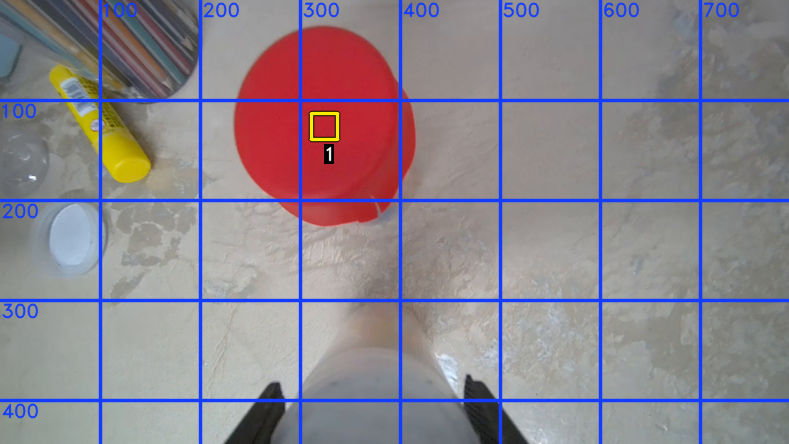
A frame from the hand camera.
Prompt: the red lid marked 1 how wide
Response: 7.5 cm.

